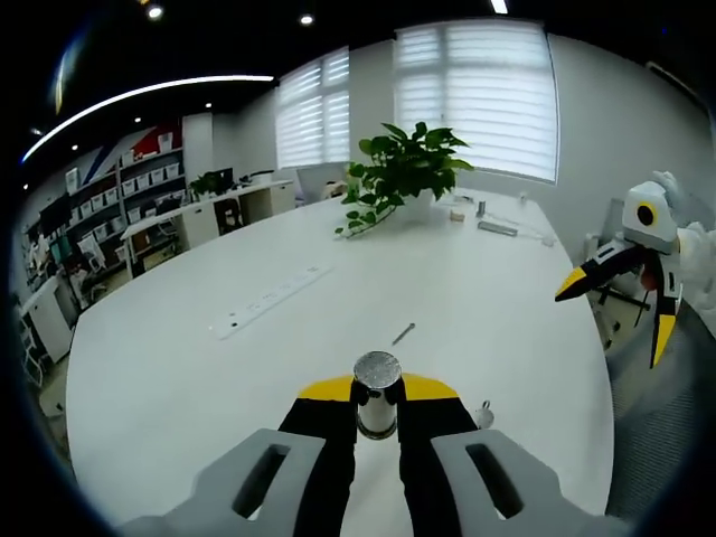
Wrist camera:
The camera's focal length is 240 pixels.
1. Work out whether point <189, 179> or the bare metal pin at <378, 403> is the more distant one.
point <189, 179>
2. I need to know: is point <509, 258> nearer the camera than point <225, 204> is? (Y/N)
Y
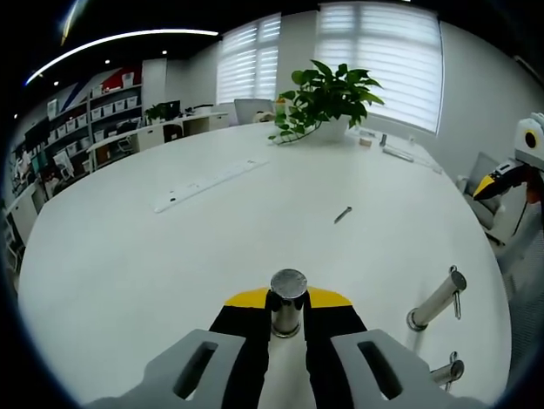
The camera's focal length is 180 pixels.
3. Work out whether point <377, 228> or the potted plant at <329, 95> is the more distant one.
potted plant at <329, 95>
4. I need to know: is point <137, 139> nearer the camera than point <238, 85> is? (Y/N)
Y
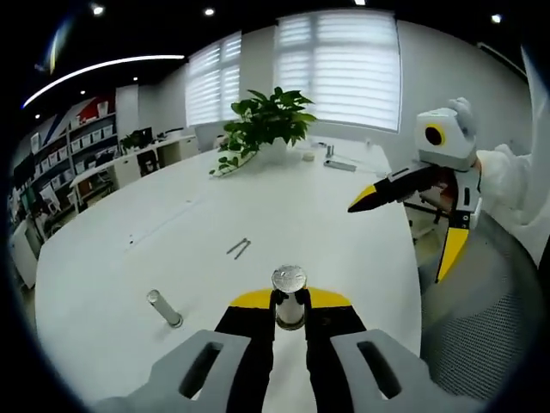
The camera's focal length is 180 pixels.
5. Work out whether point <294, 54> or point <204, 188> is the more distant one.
point <294, 54>
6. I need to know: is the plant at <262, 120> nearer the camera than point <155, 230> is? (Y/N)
N
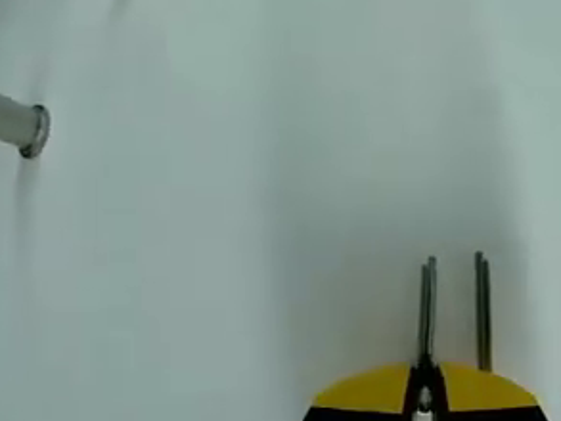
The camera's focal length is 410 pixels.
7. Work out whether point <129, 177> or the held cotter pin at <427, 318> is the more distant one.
point <129, 177>
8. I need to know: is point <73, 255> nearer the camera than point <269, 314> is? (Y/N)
N
